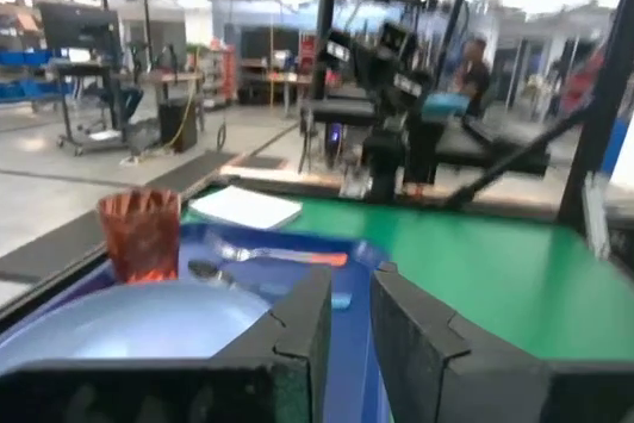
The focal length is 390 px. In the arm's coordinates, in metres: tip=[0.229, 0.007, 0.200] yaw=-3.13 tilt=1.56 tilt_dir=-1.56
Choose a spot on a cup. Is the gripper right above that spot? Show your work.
Cup: pixel (144, 236)
Spot straight below the gripper: below the image
Gap right in the image ≈ -0.198 m
Gap up in the image ≈ 0.305 m
Image right, in the arm's axes = (cos(yaw), sin(yaw)) = (cos(-3.13), sin(-3.13)) = (-1.000, -0.012)
Image up, in the arm's axes = (-sin(yaw), cos(yaw)) = (0.012, -1.000)
Move = gap right · image right + gap up · image up = -0.198 · (-1.000, -0.012) + 0.305 · (0.012, -1.000) = (0.202, -0.303) m
New position = tip + move = (0.229, 0.007) + (0.202, -0.303) = (0.431, -0.296) m
Distance to move = √(0.202² + (-0.303)²) = 0.364 m
Lined up (within 0.02 m)? 0.364 ≥ 0.02, so no
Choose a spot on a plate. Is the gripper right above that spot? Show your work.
Plate: pixel (110, 340)
Spot straight below the gripper: below the image
Gap right in the image ≈ -0.204 m
Gap up in the image ≈ 0.217 m
Image right, in the arm's axes = (cos(yaw), sin(yaw)) = (cos(-3.13), sin(-3.13)) = (-1.000, -0.012)
Image up, in the arm's axes = (-sin(yaw), cos(yaw)) = (0.012, -1.000)
Move = gap right · image right + gap up · image up = -0.204 · (-1.000, -0.012) + 0.217 · (0.012, -1.000) = (0.207, -0.215) m
New position = tip + move = (0.229, 0.007) + (0.207, -0.215) = (0.436, -0.208) m
Distance to move = √(0.207² + (-0.215)²) = 0.298 m
Lined up (within 0.02 m)? 0.298 ≥ 0.02, so no
